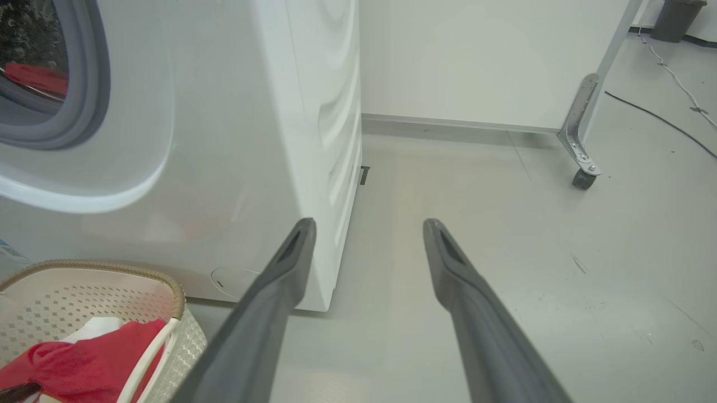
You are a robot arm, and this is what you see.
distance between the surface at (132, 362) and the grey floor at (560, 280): 64.7 centimetres
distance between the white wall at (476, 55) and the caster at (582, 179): 38.6 centimetres
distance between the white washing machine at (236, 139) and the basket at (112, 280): 30.4 centimetres
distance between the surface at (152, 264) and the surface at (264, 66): 33.2 centimetres
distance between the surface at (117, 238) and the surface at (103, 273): 6.2 centimetres
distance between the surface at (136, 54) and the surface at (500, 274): 56.2 centimetres
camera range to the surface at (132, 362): 31.3 centimetres
